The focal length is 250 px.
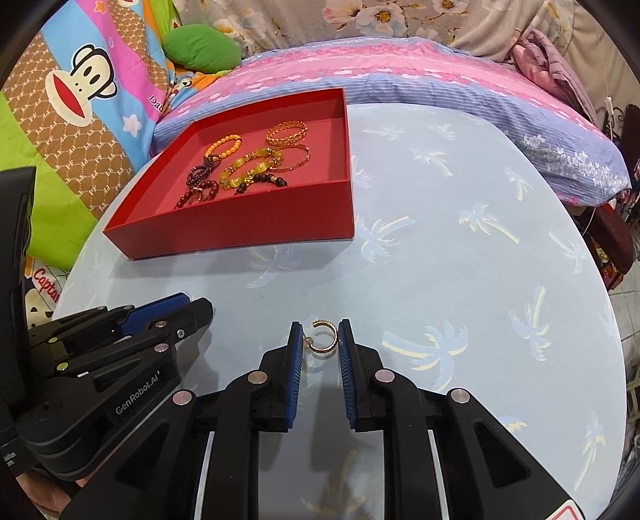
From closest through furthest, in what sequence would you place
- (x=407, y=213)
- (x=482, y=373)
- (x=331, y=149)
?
1. (x=482, y=373)
2. (x=407, y=213)
3. (x=331, y=149)

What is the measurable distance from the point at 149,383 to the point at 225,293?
0.10 metres

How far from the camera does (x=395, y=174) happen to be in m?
0.21

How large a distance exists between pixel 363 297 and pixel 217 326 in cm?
9.8

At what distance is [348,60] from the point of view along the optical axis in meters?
0.48

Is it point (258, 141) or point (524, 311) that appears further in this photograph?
point (258, 141)

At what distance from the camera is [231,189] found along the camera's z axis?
0.786 feet

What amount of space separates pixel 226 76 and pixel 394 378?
950mm

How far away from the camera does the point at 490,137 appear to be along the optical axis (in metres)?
0.24

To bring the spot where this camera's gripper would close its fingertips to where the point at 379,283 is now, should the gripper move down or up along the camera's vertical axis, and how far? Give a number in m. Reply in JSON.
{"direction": "up", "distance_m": 0.028}

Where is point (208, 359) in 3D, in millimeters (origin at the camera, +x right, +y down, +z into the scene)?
(-73, 58, 142)

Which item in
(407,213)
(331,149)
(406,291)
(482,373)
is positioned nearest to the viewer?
(482,373)

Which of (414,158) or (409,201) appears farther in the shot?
(414,158)

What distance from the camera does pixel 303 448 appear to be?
0.10 metres

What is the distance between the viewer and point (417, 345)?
0.416 ft

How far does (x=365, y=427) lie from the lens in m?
0.06

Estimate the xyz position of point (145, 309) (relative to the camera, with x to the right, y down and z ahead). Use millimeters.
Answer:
(-113, 26, 129)

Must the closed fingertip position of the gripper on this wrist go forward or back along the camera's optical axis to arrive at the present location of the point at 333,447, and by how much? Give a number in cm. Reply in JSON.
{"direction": "back", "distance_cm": 2.6}

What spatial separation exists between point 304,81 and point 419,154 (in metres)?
0.30

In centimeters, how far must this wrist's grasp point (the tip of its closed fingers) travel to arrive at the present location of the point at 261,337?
4.1

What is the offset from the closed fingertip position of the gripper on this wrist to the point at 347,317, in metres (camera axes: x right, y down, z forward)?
(0.014, -0.008, 0.015)

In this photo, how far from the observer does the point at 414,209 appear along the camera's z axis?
0.18 m

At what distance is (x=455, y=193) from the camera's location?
0.610ft

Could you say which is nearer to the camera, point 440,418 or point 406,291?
point 440,418

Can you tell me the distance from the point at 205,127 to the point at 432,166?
1.078 ft

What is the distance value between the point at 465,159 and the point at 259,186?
0.22 metres

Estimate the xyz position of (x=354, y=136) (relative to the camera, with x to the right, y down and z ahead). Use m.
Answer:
(0.039, -0.159, 0.264)
